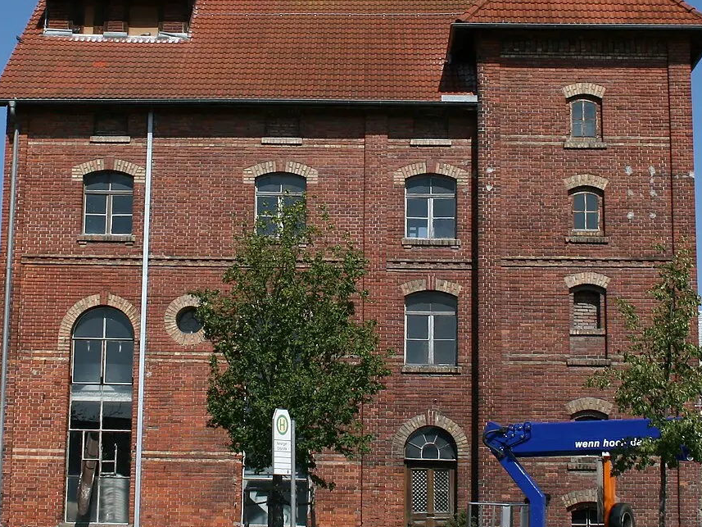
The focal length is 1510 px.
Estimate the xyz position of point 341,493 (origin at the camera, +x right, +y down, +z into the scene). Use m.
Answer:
(-0.19, 4.76, 31.78)

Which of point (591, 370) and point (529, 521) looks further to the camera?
point (591, 370)

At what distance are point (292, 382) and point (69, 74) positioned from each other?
11051 mm

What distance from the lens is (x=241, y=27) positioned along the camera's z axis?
35.3 m

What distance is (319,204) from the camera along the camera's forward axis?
32632mm

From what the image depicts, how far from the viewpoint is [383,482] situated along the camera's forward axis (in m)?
31.8

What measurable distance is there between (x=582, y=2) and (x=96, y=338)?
12.8 m

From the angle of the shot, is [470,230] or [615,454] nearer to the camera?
[615,454]

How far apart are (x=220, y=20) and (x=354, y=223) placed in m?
6.52

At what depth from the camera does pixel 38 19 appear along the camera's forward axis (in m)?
34.8

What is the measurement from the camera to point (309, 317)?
87.5 feet

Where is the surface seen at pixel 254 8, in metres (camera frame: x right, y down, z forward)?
(-2.33, -6.14, 36.18)

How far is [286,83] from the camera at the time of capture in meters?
33.0

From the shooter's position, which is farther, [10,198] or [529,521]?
[10,198]

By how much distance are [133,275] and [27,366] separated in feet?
9.64

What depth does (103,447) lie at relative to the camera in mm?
32143

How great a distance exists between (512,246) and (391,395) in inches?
159

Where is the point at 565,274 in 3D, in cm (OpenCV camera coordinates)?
(447, 23, 3179)

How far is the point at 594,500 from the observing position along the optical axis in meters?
30.9

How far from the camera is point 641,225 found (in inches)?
1260

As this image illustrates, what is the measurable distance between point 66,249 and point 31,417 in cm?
365
